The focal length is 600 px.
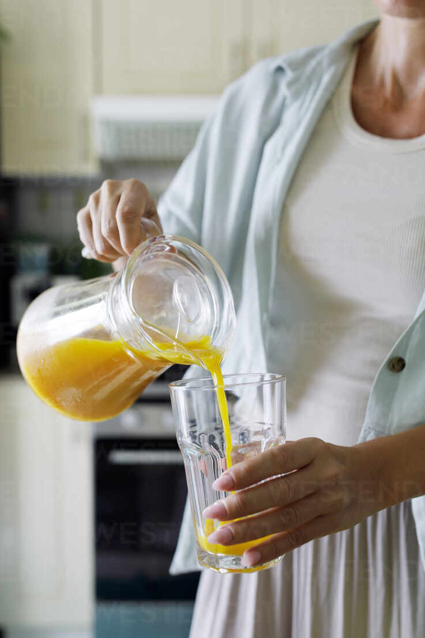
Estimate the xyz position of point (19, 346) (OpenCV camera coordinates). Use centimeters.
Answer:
(-19, 3, 58)

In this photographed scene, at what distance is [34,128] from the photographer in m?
1.77

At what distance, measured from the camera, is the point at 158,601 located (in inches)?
60.5

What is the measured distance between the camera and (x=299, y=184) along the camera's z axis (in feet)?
2.09

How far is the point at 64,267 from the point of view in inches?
77.6

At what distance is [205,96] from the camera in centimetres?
175

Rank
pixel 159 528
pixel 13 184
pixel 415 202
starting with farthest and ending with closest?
pixel 13 184
pixel 159 528
pixel 415 202

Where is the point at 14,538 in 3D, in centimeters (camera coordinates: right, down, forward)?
(-54, 60, 164)

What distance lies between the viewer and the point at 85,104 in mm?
1764

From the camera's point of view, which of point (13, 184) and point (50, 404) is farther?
point (13, 184)

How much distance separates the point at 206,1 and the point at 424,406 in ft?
5.10

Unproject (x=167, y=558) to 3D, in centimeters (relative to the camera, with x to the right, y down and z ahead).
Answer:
(-12, 61, 154)

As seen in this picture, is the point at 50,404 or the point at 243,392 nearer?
the point at 243,392

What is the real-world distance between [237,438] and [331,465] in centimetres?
8

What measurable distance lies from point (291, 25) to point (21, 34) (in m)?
0.79

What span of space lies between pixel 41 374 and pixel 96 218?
0.15m

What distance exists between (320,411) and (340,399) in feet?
0.08

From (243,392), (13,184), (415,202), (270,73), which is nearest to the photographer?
(243,392)

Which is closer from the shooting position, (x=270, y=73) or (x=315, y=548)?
(x=315, y=548)

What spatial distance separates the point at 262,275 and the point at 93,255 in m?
0.18

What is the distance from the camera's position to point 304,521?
424 millimetres

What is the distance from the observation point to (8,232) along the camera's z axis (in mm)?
2061

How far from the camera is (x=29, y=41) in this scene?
175 cm
